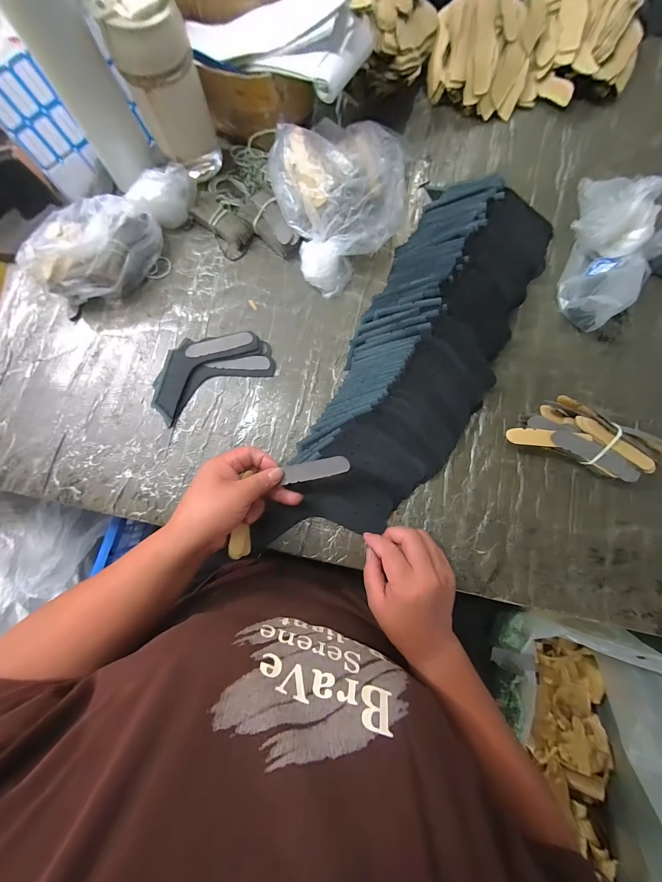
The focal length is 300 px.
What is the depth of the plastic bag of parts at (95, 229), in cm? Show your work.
Endpoints: (20, 268), (194, 180)
Real size: about 25.5 cm
Size in pixels = sqrt((194 - 20)^2 + (268 - 180)^2) = 195 px
Distance from the camera = focal length * real size / size in pixels = 300 * 25.5 / 195 = 39.2 cm
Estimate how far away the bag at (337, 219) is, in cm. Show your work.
Endpoints: (330, 122), (330, 297)
Real size: about 22.9 cm
Size in pixels = 297 - 122 = 175 px
Distance from the camera = focal length * real size / size in pixels = 300 * 22.9 / 175 = 39.3 cm
